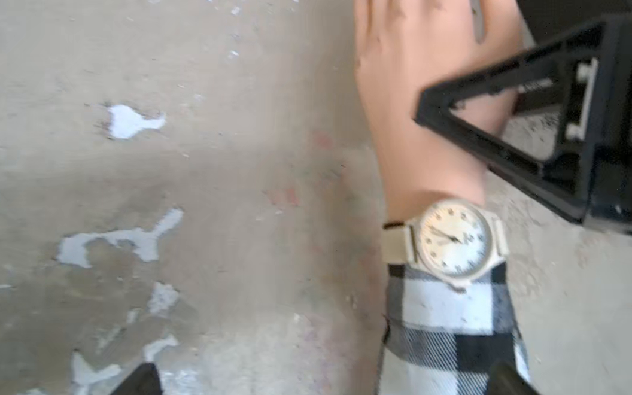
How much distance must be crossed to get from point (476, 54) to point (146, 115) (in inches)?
7.53

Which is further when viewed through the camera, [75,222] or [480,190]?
[75,222]

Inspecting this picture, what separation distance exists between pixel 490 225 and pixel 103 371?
19.2 cm

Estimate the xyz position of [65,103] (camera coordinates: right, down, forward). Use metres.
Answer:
(-0.143, -0.051, 0.231)

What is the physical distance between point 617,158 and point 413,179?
0.082 m

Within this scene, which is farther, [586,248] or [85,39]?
[586,248]

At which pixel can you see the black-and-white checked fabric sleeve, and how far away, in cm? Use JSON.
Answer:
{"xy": [448, 364], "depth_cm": 17.1}

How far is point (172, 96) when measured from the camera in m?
0.256

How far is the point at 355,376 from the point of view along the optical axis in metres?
0.250

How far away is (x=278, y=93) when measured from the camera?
286 millimetres

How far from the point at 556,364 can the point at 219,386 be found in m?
0.250

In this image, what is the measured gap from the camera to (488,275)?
0.176 m

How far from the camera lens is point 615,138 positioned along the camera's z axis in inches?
5.04

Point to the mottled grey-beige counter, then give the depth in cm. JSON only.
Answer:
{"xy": [6, 54], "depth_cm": 22.6}

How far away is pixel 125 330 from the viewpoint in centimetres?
21.2

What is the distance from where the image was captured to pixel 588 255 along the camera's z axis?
360 millimetres

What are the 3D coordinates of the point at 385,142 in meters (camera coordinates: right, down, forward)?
(0.036, -0.027, 0.205)

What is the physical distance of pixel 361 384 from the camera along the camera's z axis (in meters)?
0.250

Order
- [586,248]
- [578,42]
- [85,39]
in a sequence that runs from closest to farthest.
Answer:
1. [578,42]
2. [85,39]
3. [586,248]
